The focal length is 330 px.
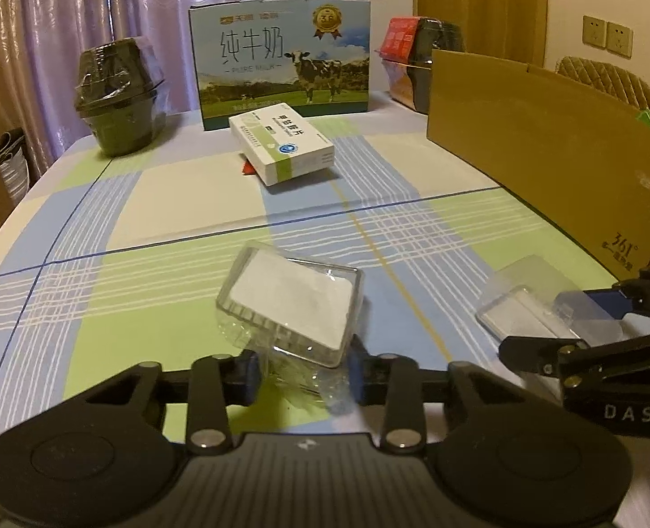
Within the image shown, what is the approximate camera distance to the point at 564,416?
0.058 metres

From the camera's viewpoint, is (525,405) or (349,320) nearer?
(525,405)

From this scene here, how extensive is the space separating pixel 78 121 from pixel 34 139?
0.221 metres

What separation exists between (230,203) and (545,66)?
3.429 feet

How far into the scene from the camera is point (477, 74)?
29.5cm

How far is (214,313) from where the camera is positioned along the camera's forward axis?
19.4cm

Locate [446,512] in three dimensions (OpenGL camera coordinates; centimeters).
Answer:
(2.1, -4.0, -4.1)

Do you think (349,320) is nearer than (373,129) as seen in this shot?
Yes

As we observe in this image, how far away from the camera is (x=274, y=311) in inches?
5.46

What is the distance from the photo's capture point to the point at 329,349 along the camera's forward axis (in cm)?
13.4

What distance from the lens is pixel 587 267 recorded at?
222 millimetres

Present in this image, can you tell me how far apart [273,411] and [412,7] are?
0.805m

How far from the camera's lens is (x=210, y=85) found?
42.1cm

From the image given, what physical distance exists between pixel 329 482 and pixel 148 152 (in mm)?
487

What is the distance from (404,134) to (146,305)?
0.398 metres

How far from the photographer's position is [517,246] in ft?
0.802

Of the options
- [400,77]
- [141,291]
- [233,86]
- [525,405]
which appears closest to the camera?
[525,405]

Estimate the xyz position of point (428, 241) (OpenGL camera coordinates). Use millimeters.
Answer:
(80, 18, -250)

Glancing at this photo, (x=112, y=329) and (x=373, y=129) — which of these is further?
(x=373, y=129)

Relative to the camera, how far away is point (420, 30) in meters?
0.438

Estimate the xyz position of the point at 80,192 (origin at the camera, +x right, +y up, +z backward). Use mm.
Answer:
(-303, 90, -329)

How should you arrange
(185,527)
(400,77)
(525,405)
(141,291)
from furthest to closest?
(400,77), (141,291), (525,405), (185,527)

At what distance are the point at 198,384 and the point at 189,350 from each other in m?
0.100
